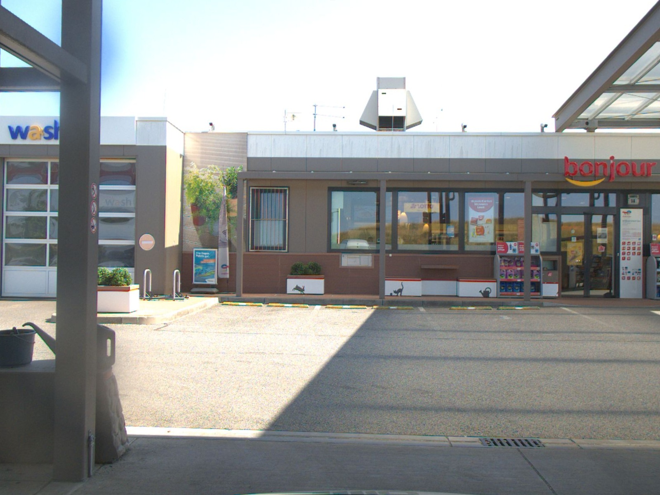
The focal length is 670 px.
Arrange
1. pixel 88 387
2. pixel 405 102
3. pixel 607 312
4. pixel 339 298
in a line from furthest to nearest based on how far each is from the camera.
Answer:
pixel 405 102, pixel 339 298, pixel 607 312, pixel 88 387

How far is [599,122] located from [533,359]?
11618mm

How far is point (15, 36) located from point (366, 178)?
1391 centimetres

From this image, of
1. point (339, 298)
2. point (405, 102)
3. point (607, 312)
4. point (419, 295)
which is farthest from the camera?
point (405, 102)

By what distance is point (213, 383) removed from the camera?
742 centimetres

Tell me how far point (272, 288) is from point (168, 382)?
11346 mm

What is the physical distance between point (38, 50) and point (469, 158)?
16.0 metres

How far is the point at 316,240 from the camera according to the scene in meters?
18.7

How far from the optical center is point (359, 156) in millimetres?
18654

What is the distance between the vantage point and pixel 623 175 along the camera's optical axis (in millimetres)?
16776

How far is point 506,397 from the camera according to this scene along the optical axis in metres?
6.90

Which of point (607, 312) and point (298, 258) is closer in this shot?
point (607, 312)

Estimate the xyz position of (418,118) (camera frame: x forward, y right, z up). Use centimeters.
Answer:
(2116, 279, 392)

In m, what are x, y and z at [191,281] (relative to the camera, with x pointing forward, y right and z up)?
(18.74, -3.91, -0.92)

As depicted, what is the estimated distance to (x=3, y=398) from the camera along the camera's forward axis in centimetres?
450

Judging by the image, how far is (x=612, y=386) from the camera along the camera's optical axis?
746 centimetres

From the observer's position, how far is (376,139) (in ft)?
61.2

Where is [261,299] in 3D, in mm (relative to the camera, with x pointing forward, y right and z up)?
(16974, -1752, -1253)

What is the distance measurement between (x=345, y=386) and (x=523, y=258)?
1217 centimetres

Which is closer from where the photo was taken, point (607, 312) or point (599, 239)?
point (607, 312)

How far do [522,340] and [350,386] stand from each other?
15.8 feet

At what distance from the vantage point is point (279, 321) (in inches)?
522

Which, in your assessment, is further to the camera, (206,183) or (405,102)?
(405,102)
